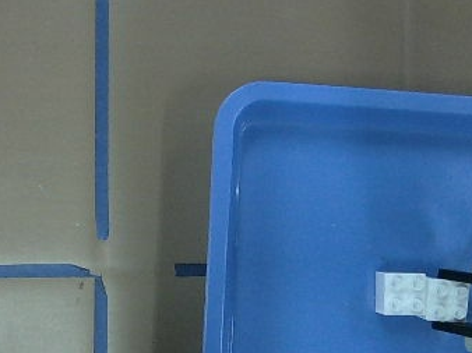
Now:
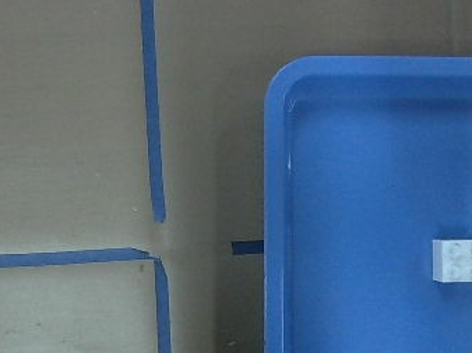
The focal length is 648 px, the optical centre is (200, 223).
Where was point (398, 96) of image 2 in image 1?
[349, 127]
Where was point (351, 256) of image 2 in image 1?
[295, 283]
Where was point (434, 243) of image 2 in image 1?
[378, 275]
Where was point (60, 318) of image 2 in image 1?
out of view
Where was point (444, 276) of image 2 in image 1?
[386, 309]
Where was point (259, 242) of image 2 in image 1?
[202, 264]
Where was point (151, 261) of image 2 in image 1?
[91, 279]
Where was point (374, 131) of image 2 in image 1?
[324, 160]
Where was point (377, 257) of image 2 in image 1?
[321, 286]
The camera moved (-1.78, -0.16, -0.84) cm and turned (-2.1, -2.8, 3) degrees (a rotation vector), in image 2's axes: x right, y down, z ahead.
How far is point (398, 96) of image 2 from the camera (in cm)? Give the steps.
Same point in image 1: (349, 127)
Lens distortion: small
With the camera's turn undone = (349, 127) rotated by (2.1, 2.8, -3) degrees = (378, 93)
Shift in x = 378 - 398 = -20 px
Pixels from centre = 378 - 200 = 178 px
Depth = (focal length · move right - pixels from centre · move ahead) / shift = (648 · (-1.78) - 178 · (-0.84)) / (-20) = (-1153.44 - (-149.52)) / (-20) = -1003.92 / (-20) = 50.2 cm
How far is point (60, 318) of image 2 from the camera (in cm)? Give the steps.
Same point in image 1: out of view, so can't triangulate
Estimated depth ≈ 50.1 cm
